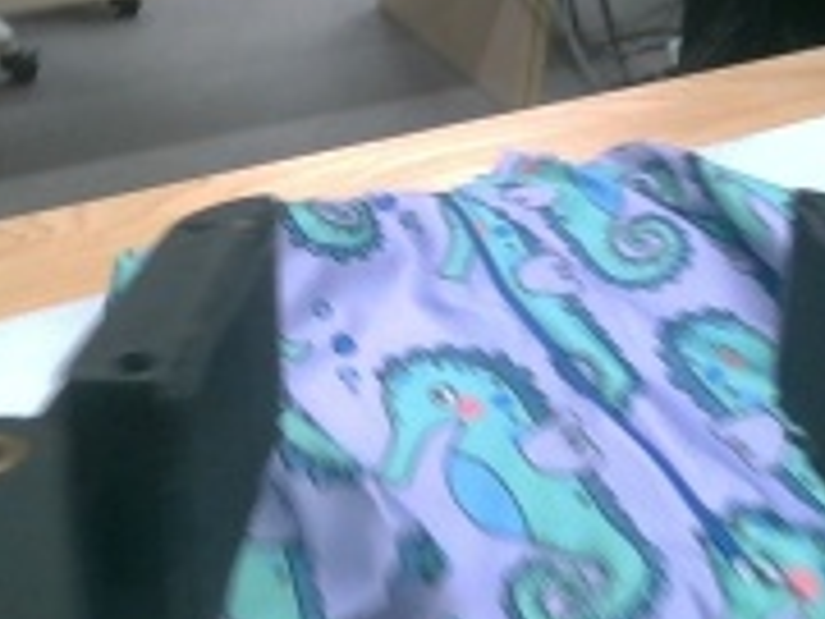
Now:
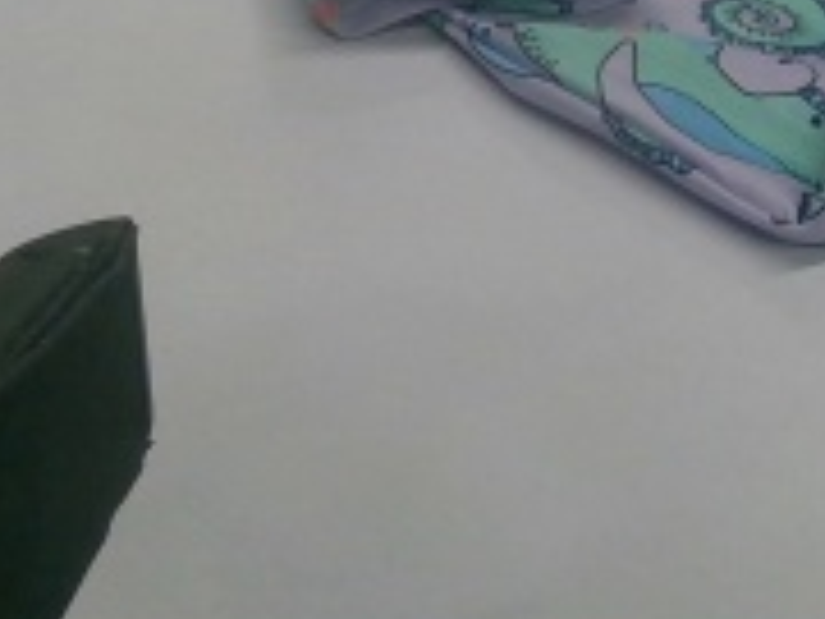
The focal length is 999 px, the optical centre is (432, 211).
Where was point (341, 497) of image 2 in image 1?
out of view
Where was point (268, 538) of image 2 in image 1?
out of view
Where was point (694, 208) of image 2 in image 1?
out of view
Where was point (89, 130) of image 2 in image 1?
out of view
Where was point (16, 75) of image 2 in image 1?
out of view
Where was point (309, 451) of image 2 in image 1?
out of view
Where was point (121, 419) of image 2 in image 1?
on the gripper
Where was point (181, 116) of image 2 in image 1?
out of view
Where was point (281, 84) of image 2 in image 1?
out of view
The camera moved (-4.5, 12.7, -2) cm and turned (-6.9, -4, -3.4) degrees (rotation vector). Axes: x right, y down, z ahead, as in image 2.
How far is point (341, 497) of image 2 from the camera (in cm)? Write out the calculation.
In image 1: out of view, so can't triangulate
Depth: about 16.0 cm
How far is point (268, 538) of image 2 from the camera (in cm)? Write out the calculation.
In image 1: out of view, so can't triangulate
Depth: about 15.3 cm
